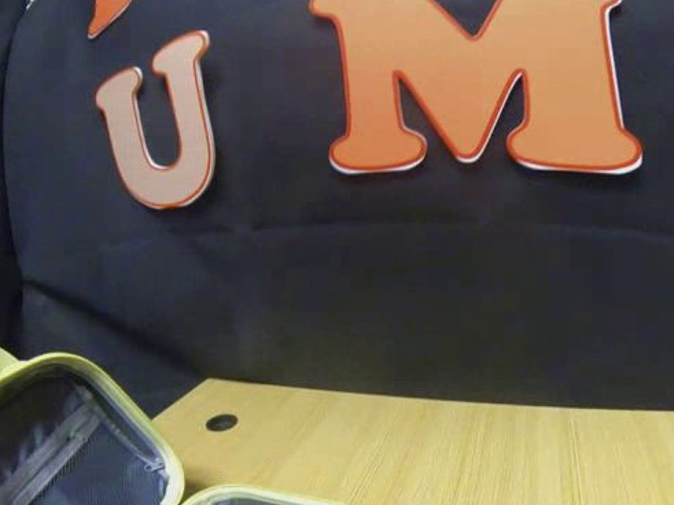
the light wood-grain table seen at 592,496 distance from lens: 36.9 centimetres
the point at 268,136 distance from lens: 56.5 centimetres
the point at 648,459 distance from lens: 40.7 centimetres
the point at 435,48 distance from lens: 46.1 centimetres
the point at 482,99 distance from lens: 46.1 centimetres
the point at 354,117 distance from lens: 51.6 centimetres
